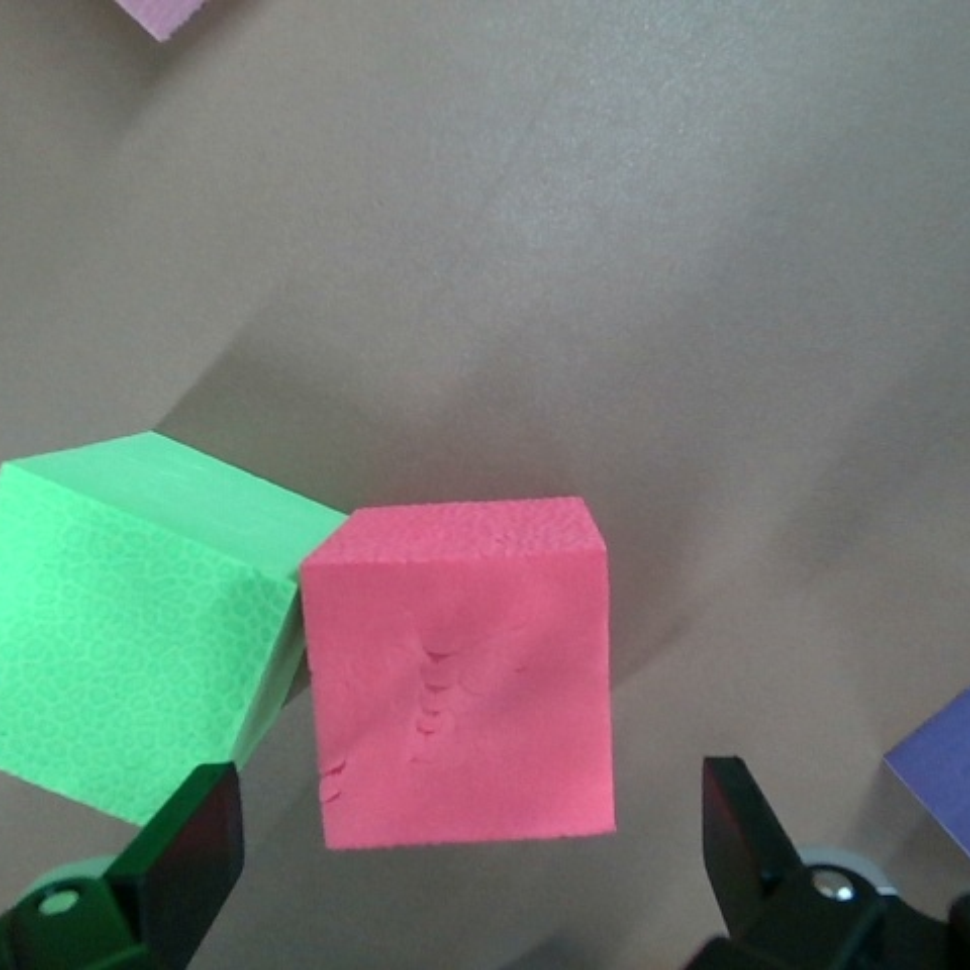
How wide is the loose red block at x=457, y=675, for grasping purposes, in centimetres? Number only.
5.9
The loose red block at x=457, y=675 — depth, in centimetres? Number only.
15.5
